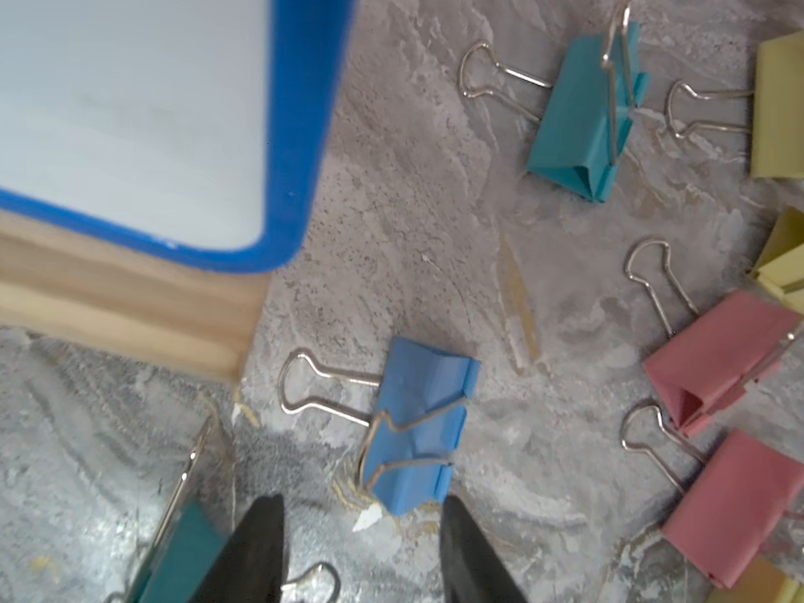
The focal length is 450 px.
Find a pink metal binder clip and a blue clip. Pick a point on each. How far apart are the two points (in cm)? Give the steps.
Pink metal binder clip: at (730, 510), depth ≈ 16.9 cm
Blue clip: at (424, 385), depth ≈ 15.8 cm
Gap in the image plane ≈ 12.7 cm
Depth gap = 16.9 - 15.8 = 1.1 cm
Straight-line distance = √(gap in the image plane² + depth gap²) = √(12.7² + 1.1²) = 12.7 cm
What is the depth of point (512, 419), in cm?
17.4
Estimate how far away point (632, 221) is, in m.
0.18
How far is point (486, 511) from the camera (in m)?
0.17
